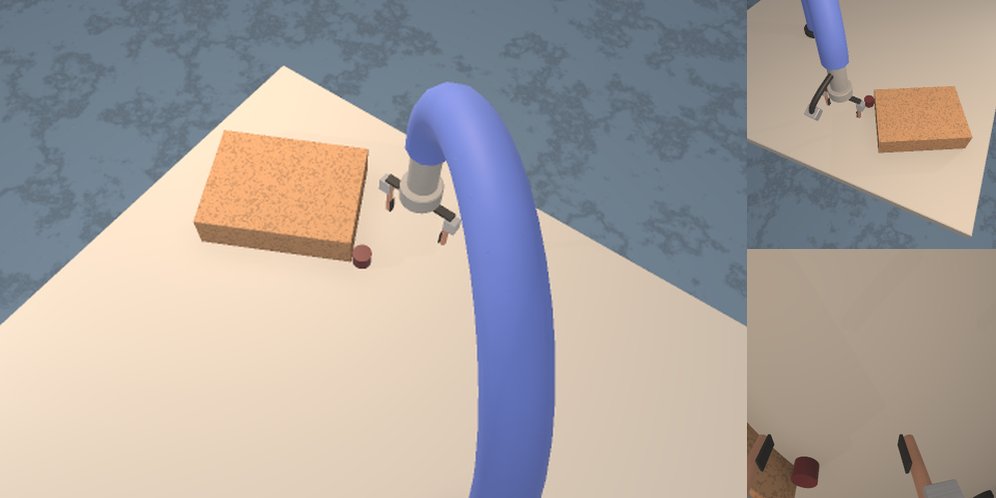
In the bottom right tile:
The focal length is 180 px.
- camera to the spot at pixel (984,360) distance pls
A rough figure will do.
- 15 cm
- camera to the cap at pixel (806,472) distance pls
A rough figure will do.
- 15 cm
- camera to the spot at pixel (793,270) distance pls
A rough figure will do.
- 10 cm
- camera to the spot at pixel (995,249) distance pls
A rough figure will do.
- 11 cm
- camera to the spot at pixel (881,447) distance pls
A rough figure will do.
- 18 cm
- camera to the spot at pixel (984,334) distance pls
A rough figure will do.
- 14 cm
